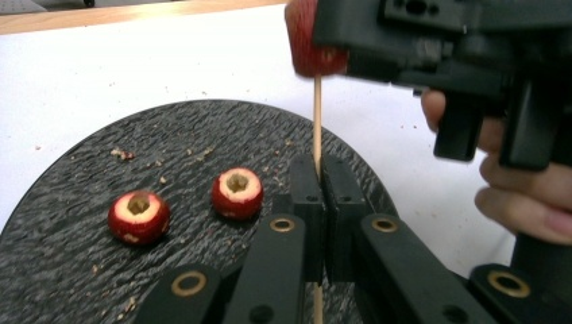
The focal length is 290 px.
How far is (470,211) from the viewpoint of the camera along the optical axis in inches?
8.96

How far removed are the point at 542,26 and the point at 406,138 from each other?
0.207 metres

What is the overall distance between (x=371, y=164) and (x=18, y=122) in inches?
10.67

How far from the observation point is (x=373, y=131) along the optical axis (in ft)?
0.909

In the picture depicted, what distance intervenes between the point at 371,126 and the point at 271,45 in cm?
16.8

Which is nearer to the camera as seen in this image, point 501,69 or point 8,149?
point 501,69

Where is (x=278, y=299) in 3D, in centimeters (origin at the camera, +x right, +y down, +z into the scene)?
(-0.1, 2.3, 5.0)

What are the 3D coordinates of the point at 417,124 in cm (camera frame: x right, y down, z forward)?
(13.4, -3.8, 29.7)

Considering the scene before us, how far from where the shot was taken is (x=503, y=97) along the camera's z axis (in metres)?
0.124

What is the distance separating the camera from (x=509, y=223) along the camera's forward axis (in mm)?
118

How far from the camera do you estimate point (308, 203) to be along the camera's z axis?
7.7 centimetres

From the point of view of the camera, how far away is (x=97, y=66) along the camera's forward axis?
10.70 inches

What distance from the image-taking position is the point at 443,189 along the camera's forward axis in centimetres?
24.0

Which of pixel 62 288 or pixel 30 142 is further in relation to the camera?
pixel 30 142

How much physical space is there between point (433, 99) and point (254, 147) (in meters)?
0.125

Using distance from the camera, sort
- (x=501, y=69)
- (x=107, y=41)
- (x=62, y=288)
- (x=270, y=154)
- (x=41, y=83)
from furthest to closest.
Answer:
(x=107, y=41) > (x=41, y=83) > (x=270, y=154) > (x=62, y=288) > (x=501, y=69)

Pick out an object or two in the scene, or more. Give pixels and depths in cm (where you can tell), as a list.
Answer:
- wooden skewer (317, 115)
- slate plate (81, 277): 13.6 cm

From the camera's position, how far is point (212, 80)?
11.34 inches
